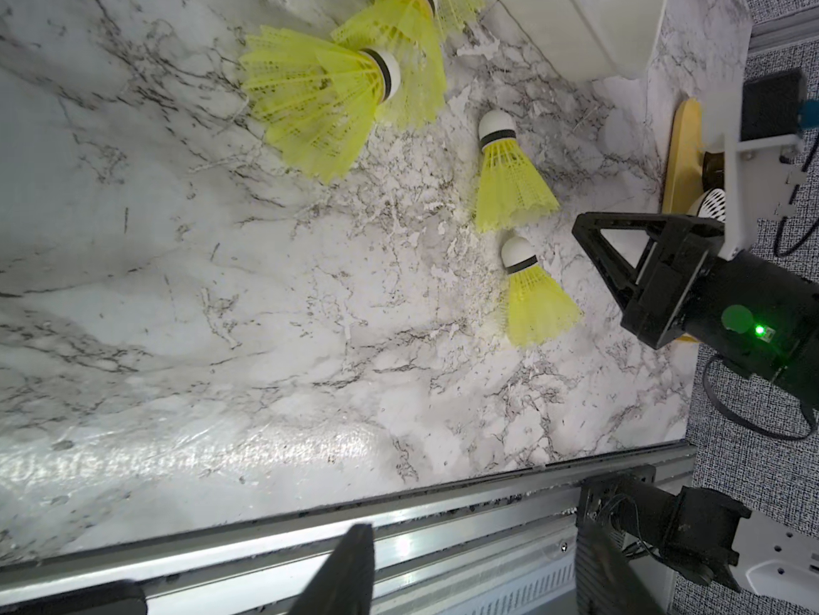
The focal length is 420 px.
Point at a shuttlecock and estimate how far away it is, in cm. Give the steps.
Pixel: (337, 85)
Opposite edges: (298, 168), (326, 40)
Size in the image = √((326 − 298)² + (168 − 40)²) = 131 px
Actual size ≈ 6.2 cm
Distance from the camera = focal length × actual size ÷ size in the image = 420 × 6.2 ÷ 131 = 19.9 cm
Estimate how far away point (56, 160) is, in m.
0.163
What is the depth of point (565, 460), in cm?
46.0
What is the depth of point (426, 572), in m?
0.325
